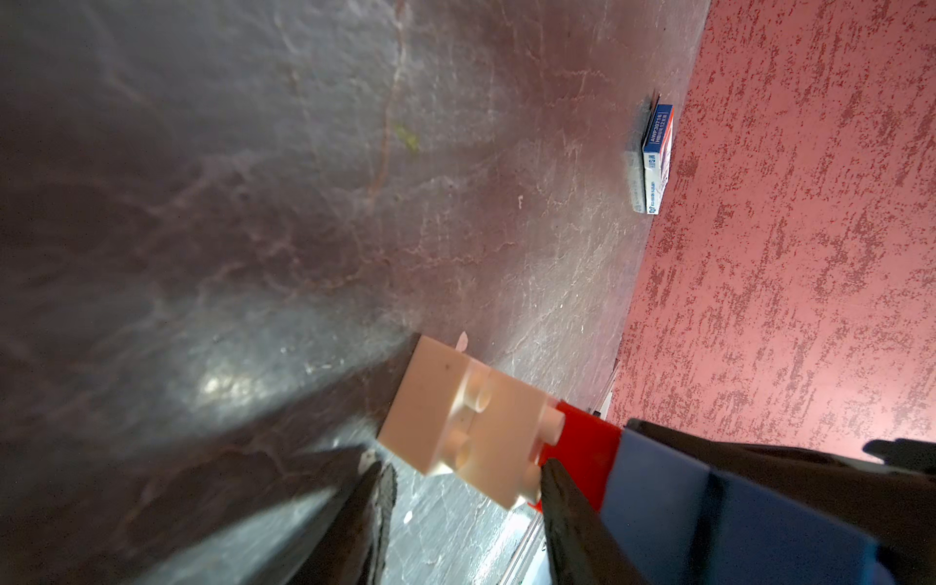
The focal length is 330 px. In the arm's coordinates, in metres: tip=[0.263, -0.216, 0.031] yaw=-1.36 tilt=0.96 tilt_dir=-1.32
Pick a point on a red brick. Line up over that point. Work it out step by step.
Red brick: pixel (583, 455)
Where the gripper would land: (465, 477)
Gap right in the image ~ 0.018 m
Gap up in the image ~ 0.009 m
Image right, in the arm's axes = (cos(yaw), sin(yaw)) = (cos(-1.36), sin(-1.36)) = (0.209, -0.978)
Image up, in the arm's axes = (-sin(yaw), cos(yaw)) = (0.978, 0.209)
Move = gap right * image right + gap up * image up = 0.018 * (0.209, -0.978) + 0.009 * (0.978, 0.209) = (0.013, -0.016) m
Goal = tip + move = (0.263, -0.216) + (0.013, -0.016) = (0.276, -0.232) m
Length of the move = sqrt(0.013**2 + (-0.016)**2) = 0.021 m
Lined up before moving (within 0.02 m)? 0.021 >= 0.02, so no
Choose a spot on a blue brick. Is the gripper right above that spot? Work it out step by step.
Blue brick: pixel (684, 506)
Where the gripper would land: (465, 477)
Gap right in the image ~ 0.014 m
Gap up in the image ~ 0.013 m (as if seen from straight overhead; perspective puts the point's pixel below the landing spot)
Image right, in the arm's axes = (cos(yaw), sin(yaw)) = (cos(-1.36), sin(-1.36)) = (0.209, -0.978)
Image up, in the arm's axes = (-sin(yaw), cos(yaw)) = (0.978, 0.209)
Move = gap right * image right + gap up * image up = 0.014 * (0.209, -0.978) + 0.013 * (0.978, 0.209) = (0.016, -0.011) m
Goal = tip + move = (0.263, -0.216) + (0.016, -0.011) = (0.279, -0.227) m
Length of the move = sqrt(0.016**2 + (-0.011)**2) = 0.019 m
Lined up (within 0.02 m)? 0.019 < 0.02, so yes
